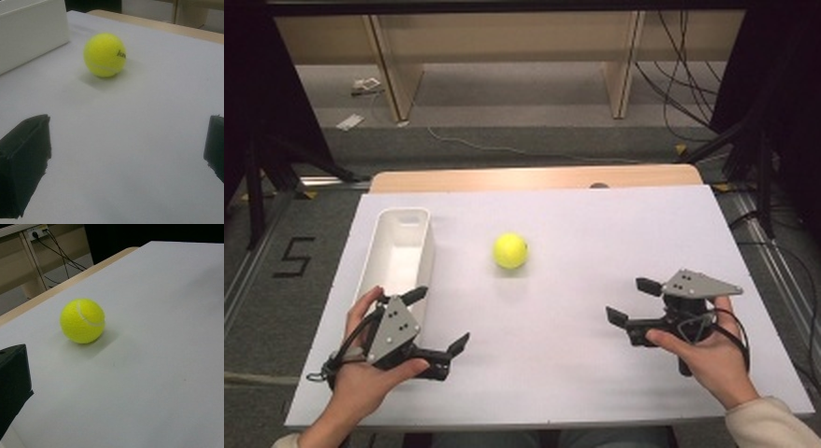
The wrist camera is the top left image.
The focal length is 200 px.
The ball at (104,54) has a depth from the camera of 11 inches.
